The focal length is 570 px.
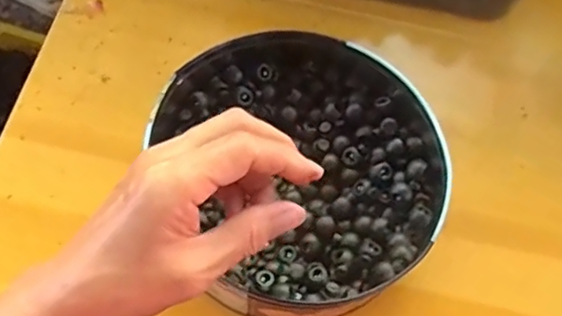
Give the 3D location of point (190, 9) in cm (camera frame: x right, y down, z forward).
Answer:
(-7.8, -12.7, 49.2)

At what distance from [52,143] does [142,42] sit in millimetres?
110

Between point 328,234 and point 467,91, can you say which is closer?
point 328,234

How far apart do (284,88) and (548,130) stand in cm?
21.7

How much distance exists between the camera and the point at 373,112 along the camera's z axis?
0.414 meters

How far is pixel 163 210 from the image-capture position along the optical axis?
0.254 metres

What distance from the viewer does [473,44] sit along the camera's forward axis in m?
0.487

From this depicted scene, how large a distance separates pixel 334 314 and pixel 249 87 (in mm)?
171

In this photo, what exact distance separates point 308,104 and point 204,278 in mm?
197

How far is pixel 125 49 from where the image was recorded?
47.1 centimetres

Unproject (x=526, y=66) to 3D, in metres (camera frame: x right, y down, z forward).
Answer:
(0.208, -0.077, 0.480)

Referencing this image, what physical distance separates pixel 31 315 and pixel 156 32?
279 millimetres

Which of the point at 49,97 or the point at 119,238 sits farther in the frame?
the point at 49,97

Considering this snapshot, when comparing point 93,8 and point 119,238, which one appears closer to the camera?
point 119,238

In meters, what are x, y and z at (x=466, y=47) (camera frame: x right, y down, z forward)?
(0.158, -0.094, 0.486)

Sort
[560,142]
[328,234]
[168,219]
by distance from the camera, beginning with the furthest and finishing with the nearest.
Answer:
[560,142] → [328,234] → [168,219]

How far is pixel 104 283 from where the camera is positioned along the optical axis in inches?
10.16

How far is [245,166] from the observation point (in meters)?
0.271

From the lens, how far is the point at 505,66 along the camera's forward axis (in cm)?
48.1

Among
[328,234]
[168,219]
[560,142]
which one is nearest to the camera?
[168,219]

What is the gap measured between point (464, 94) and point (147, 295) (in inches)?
12.67

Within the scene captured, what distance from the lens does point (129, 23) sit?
1.572 feet

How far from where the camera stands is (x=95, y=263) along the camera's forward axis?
262 millimetres
